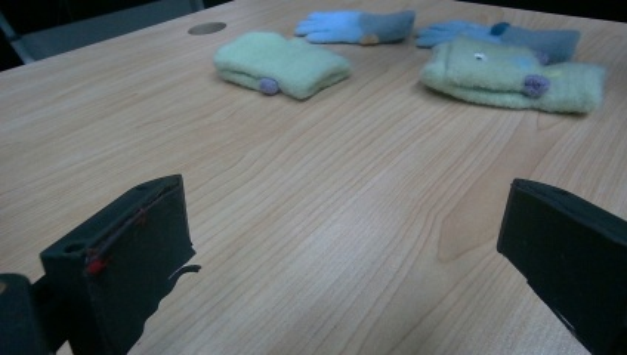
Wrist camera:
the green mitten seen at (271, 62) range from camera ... 267 mm
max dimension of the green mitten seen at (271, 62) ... 111 mm
